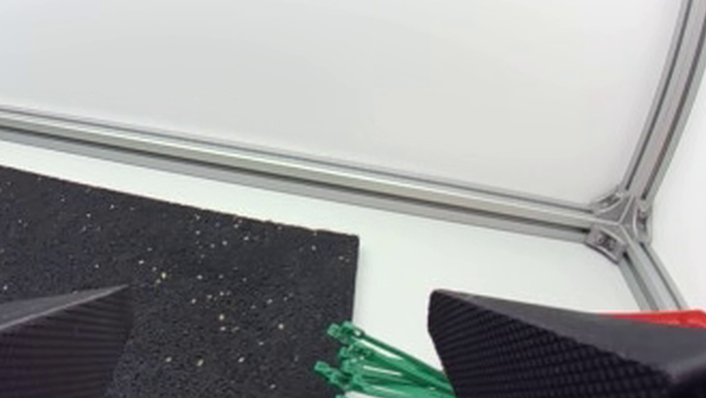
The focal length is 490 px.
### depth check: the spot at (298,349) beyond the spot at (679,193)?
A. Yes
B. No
B.

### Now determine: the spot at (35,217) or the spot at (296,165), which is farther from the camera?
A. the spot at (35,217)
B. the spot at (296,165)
B.

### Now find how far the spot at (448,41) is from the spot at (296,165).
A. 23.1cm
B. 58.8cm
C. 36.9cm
A.

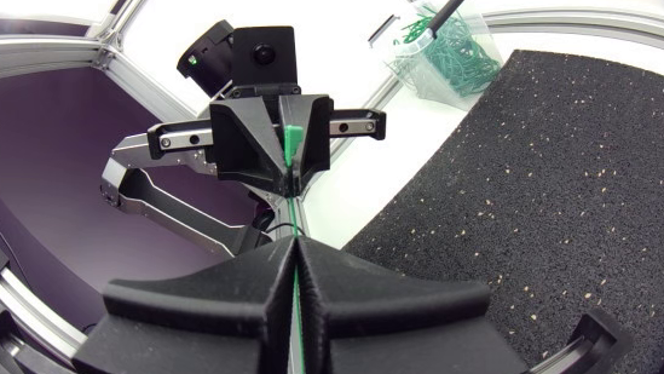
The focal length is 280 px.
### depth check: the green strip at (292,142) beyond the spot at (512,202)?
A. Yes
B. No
B.

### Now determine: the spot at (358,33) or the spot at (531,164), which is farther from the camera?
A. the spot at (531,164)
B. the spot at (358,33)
B.

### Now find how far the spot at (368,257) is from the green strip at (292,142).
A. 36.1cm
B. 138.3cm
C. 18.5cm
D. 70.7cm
A.

